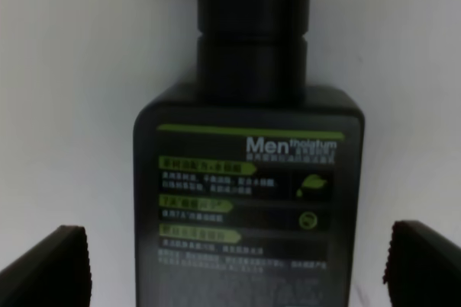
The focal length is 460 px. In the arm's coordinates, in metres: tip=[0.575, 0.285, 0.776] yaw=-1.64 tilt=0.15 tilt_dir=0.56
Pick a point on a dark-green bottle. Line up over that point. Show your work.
Dark-green bottle: pixel (246, 193)
Spot straight below the gripper: (237, 228)
Error right in the image: about 0.002 m
Error up in the image: about 0.010 m
Image right, in the arm's axes = (cos(yaw), sin(yaw)) = (cos(-1.64), sin(-1.64)) = (-0.069, -0.998)
Image up, in the arm's axes = (-sin(yaw), cos(yaw)) = (0.998, -0.069)
Move = error right * image right + error up * image up = 0.002 * (-0.069, -0.998) + 0.010 * (0.998, -0.069) = (0.010, -0.003) m
Target = tip + move = (0.575, 0.285) + (0.010, -0.003) = (0.585, 0.282) m
Length of the move = sqrt(0.010^2 + (-0.003)^2) = 0.010 m
Already lined up (within 0.02 m)? 0.010 < 0.02, so yes
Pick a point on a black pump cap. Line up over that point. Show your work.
Black pump cap: pixel (252, 33)
Spot straight below the gripper: (237, 228)
Error right in the image: about 0.003 m
Error up in the image: about 0.052 m
Image right, in the arm's axes = (cos(yaw), sin(yaw)) = (cos(-1.64), sin(-1.64)) = (-0.069, -0.998)
Image up, in the arm's axes = (-sin(yaw), cos(yaw)) = (0.998, -0.069)
Move = error right * image right + error up * image up = 0.003 * (-0.069, -0.998) + 0.052 * (0.998, -0.069) = (0.052, -0.007) m
Target = tip + move = (0.575, 0.285) + (0.052, -0.007) = (0.627, 0.278) m
Length of the move = sqrt(0.052^2 + (-0.007)^2) = 0.052 m
Already lined up (within 0.02 m)? 0.052 >= 0.02, so no
